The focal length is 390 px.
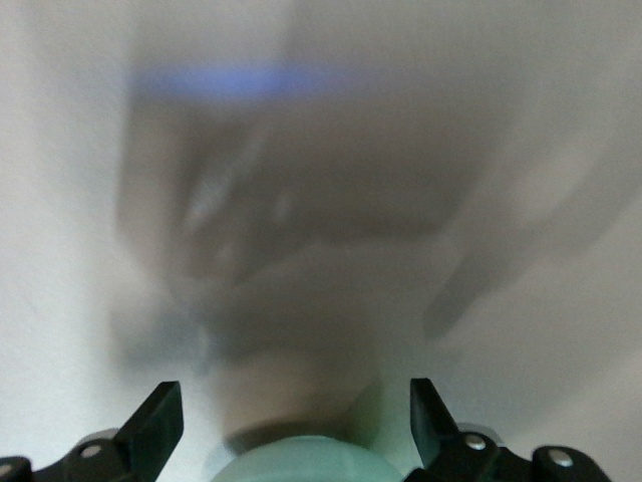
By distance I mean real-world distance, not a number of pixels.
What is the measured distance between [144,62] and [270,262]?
0.230 ft

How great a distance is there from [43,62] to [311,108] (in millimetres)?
67

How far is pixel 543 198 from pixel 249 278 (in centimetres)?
10.2

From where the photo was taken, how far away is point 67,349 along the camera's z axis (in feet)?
0.531

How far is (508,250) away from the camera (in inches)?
5.39

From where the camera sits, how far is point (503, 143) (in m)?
0.112

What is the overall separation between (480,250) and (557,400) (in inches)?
4.68

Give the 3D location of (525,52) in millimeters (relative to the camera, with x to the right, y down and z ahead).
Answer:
(51, -48, 97)

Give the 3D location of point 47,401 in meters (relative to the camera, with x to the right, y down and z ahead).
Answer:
(-0.131, 0.075, 0.183)

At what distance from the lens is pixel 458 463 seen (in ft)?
0.311

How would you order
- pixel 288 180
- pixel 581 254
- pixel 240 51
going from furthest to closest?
pixel 581 254, pixel 288 180, pixel 240 51

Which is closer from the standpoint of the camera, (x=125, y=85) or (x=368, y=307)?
(x=125, y=85)

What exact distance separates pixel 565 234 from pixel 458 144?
0.056 metres

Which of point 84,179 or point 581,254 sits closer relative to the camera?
point 84,179

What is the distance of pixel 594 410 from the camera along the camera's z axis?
0.205 metres

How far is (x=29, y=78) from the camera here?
97 mm

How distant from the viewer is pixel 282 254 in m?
0.134

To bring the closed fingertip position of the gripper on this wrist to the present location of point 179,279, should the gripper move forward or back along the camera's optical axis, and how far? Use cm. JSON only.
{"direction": "back", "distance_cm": 2.4}

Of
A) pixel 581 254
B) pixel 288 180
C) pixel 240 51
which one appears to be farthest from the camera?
pixel 581 254

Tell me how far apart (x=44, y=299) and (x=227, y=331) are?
2.69 inches

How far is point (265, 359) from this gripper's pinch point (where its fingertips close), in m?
0.018

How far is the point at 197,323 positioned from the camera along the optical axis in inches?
6.06

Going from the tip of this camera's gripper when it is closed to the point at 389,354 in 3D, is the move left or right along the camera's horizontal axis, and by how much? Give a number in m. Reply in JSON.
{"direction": "right", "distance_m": 0.040}

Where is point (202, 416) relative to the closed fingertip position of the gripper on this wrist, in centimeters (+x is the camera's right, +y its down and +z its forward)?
(-5.0, 2.8, 3.0)

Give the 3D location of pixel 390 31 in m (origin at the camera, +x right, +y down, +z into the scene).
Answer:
(0.016, -0.051, 0.093)

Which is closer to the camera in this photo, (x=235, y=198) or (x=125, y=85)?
(x=125, y=85)

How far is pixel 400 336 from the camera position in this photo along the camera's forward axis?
0.163 meters
